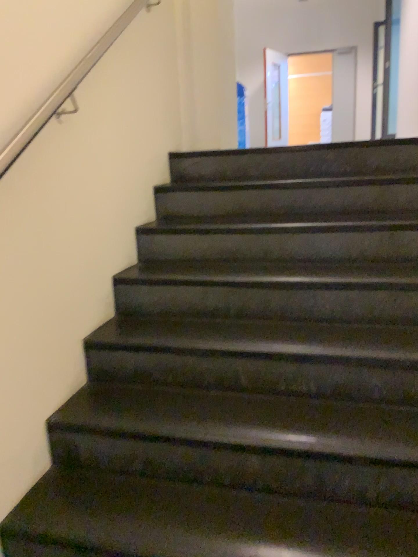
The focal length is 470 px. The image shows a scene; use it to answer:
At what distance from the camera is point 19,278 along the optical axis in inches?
53.0

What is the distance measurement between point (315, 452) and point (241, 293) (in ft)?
2.20

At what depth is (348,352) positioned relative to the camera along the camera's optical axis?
4.89 feet

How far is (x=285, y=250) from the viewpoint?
1948 millimetres

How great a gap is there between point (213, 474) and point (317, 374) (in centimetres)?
45

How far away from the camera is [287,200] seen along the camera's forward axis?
2.16 m

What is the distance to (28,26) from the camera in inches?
54.3

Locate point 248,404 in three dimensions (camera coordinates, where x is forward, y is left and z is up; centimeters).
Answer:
(151, -13, -43)

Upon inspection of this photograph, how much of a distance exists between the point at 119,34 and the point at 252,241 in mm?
1023

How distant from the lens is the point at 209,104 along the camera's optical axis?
269 centimetres

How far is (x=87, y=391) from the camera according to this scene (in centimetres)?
166

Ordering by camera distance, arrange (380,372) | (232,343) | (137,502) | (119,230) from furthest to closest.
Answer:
(119,230), (232,343), (380,372), (137,502)

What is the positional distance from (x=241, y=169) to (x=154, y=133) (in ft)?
1.62

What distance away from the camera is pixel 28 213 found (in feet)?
4.54

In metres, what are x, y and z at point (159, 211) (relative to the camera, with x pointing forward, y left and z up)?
(2.32, 0.25, 0.31)

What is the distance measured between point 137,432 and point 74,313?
0.50m

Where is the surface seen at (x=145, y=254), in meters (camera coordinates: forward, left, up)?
(2.09, 0.28, 0.08)

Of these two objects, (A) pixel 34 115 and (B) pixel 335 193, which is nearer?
(A) pixel 34 115

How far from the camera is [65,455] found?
57.7 inches

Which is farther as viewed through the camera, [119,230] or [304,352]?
[119,230]

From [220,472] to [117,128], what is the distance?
1.41 m

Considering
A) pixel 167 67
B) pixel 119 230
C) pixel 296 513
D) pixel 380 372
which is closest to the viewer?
pixel 296 513

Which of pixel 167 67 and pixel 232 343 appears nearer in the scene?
pixel 232 343
